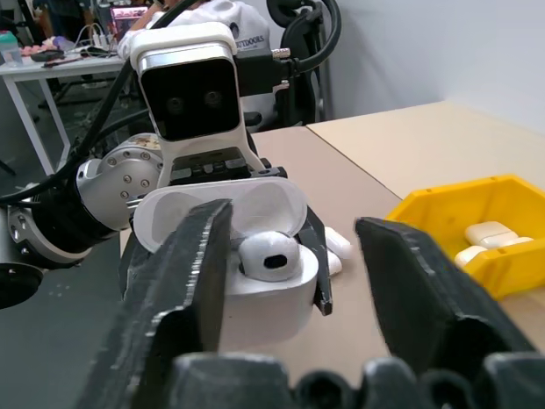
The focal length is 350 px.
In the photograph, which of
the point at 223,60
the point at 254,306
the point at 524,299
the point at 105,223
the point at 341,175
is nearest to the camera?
the point at 254,306

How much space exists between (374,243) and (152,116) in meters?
0.109

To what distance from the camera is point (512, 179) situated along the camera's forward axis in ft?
1.235

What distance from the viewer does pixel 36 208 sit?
0.235m

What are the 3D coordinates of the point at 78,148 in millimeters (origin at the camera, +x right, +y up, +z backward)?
(-120, 34, -211)

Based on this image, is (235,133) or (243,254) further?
(235,133)

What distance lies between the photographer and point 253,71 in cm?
15.9

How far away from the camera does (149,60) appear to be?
136 mm

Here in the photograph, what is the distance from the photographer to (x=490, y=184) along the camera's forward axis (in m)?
0.372

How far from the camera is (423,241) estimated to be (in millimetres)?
77

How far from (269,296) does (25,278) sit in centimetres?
23.5

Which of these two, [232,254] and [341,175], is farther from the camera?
[341,175]

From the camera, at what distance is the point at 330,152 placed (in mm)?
653

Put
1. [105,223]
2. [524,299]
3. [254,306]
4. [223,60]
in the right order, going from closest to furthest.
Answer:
[254,306] → [223,60] → [105,223] → [524,299]

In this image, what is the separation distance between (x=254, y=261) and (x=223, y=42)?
0.097 meters

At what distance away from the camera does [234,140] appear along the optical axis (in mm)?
173

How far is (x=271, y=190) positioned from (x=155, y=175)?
14.5 centimetres

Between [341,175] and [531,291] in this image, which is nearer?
[531,291]

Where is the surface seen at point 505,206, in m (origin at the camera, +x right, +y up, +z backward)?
(0.262, -0.002, -0.388)

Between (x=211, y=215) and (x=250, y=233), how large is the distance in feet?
0.061

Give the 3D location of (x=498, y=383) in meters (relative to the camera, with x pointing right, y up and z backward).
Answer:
(0.037, -0.029, -0.057)

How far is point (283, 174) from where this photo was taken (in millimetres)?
167

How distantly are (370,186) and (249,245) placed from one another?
463 mm
